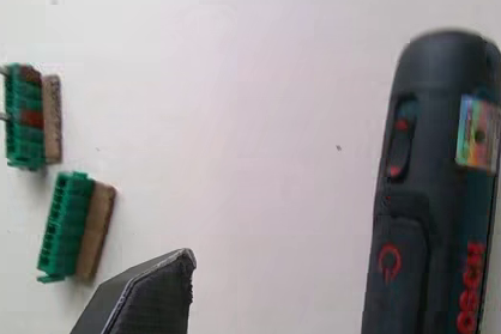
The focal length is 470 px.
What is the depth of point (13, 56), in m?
0.229
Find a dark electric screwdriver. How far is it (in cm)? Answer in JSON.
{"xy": [438, 168], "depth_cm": 13.8}
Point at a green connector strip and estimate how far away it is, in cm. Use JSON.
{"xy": [72, 192], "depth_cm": 20.7}
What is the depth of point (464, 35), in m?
0.142
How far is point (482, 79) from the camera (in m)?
0.140
